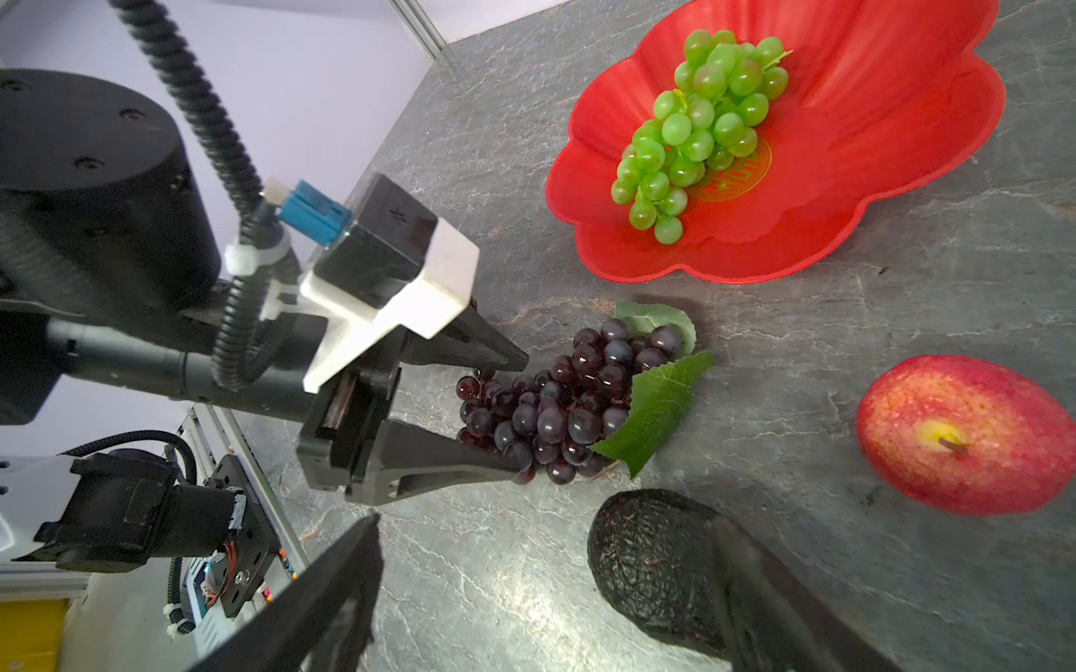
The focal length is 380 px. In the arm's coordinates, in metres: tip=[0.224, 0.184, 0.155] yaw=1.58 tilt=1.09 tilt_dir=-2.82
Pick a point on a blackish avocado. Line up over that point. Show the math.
Blackish avocado: at (646, 570)
Spot straight below the gripper: (646, 548)
Gap right in the picture ~ -0.001 m
Gap up in the picture ~ -0.007 m
Picture right, in the arm's axes = (cos(yaw), sin(yaw)) = (cos(1.58), sin(1.58)) = (-0.009, 1.000)
Picture up, in the arm's axes = (-sin(yaw), cos(yaw)) = (-1.000, -0.009)
Move = gap right * picture right + gap up * picture up = -0.001 * (-0.009, 1.000) + (-0.007) * (-1.000, -0.009) = (0.007, -0.001) m
New position = tip + move = (0.224, 0.184) + (0.007, -0.001) = (0.231, 0.183) m
Distance to move = sqrt(0.007**2 + (-0.001)**2) = 0.007 m
Already lined up (within 0.02 m)? 0.007 < 0.02, so yes
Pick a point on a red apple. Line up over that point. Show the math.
Red apple: at (967, 435)
Spot straight below the gripper: (646, 548)
Gap right in the picture ~ 0.117 m
Gap up in the picture ~ 0.030 m
Picture right, in the arm's axes = (cos(yaw), sin(yaw)) = (cos(1.58), sin(1.58)) = (-0.009, 1.000)
Picture up, in the arm's axes = (-sin(yaw), cos(yaw)) = (-1.000, -0.009)
Move = gap right * picture right + gap up * picture up = 0.117 * (-0.009, 1.000) + 0.030 * (-1.000, -0.009) = (-0.031, 0.117) m
New position = tip + move = (0.224, 0.184) + (-0.031, 0.117) = (0.193, 0.301) m
Distance to move = sqrt((-0.031)**2 + 0.117**2) = 0.121 m
Already lined up (within 0.02 m)? 0.121 >= 0.02, so no
